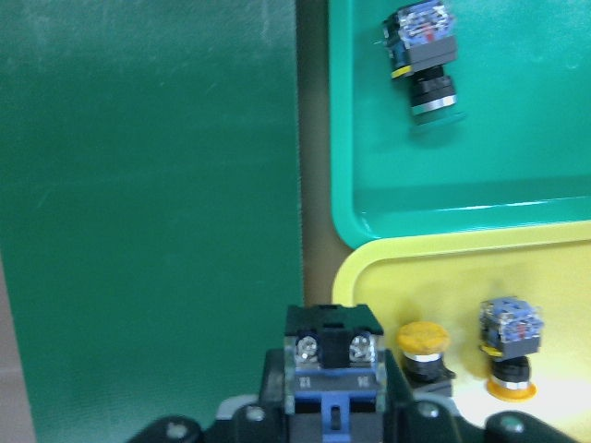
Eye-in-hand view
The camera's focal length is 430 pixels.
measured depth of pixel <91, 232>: 21.1 centimeters
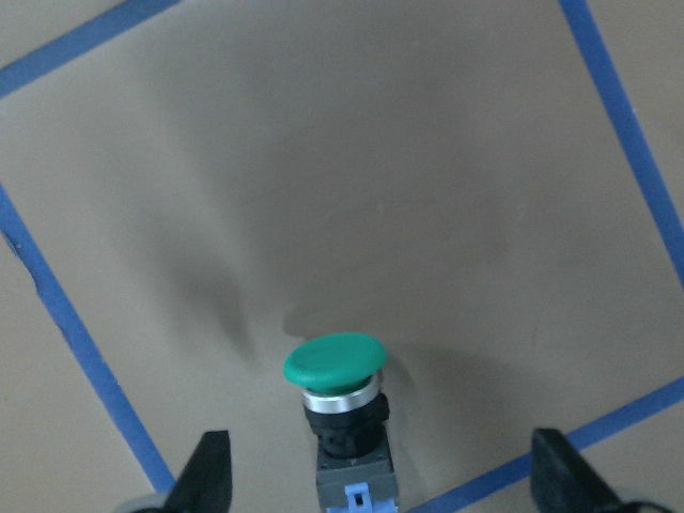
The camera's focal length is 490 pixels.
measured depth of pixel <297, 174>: 19.8 centimeters
